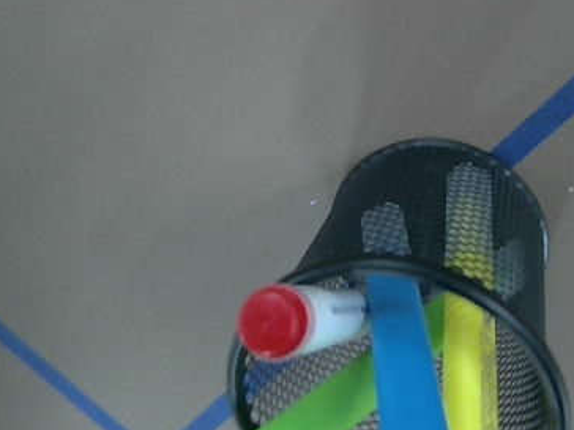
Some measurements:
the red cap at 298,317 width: 1.6cm.
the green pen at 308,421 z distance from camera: 16.7cm.
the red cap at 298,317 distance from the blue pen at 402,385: 2.8cm.
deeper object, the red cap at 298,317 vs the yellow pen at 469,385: The yellow pen.
